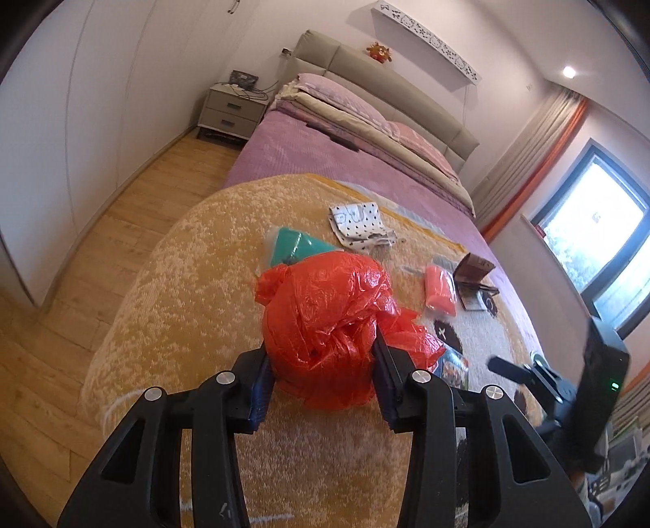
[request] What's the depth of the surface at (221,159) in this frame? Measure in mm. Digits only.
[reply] 1541
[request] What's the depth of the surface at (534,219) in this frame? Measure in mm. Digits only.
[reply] 1803
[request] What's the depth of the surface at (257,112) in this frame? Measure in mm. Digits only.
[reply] 1539
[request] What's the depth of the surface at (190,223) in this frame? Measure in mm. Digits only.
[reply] 181
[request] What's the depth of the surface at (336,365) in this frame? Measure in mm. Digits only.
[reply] 96
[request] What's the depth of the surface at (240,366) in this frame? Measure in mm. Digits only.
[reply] 88
